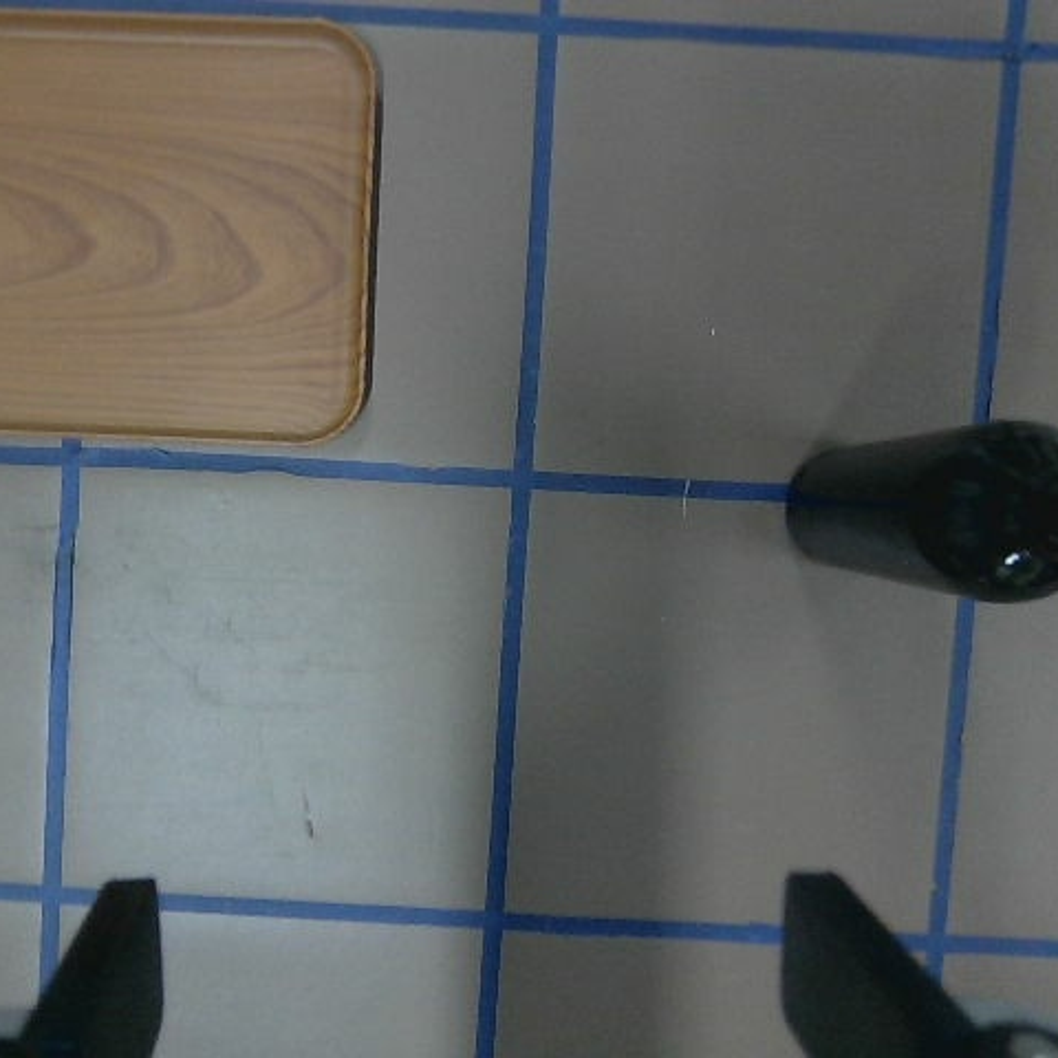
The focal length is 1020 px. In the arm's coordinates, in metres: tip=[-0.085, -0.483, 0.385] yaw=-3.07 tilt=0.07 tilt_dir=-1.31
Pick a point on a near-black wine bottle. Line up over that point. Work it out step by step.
Near-black wine bottle: at (968, 512)
Going straight down, the gripper lands at: (419, 615)
Offset right in the image ≈ 0.202 m
Offset up in the image ≈ 0.056 m
Image right, in the arm's axes = (cos(yaw), sin(yaw)) = (cos(-3.07), sin(-3.07)) = (-0.997, -0.072)
Image up, in the arm's axes = (-sin(yaw), cos(yaw)) = (0.072, -0.997)
Move = offset right × image right + offset up × image up = 0.202 × (-0.997, -0.072) + 0.056 × (0.072, -0.997) = (-0.197, -0.070) m
Target = tip + move = (-0.085, -0.483) + (-0.197, -0.070) = (-0.282, -0.553) m
Distance to move = √((-0.197)² + (-0.070)²) = 0.209 m
Lined up before the move (within 0.02 m)? 0.209 ≥ 0.02, so no
